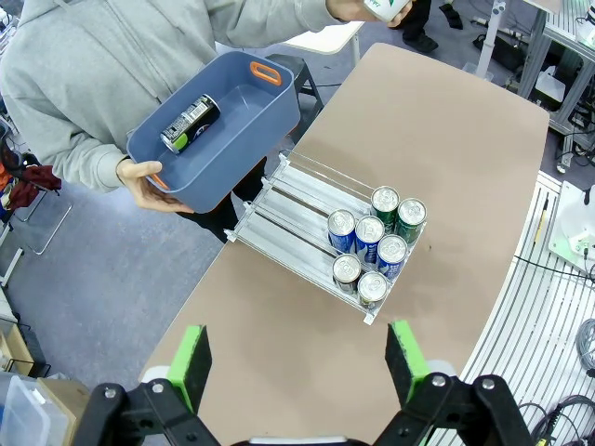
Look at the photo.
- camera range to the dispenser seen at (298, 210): 76.4 cm
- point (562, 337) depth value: 64.8 cm
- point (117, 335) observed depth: 166.6 cm
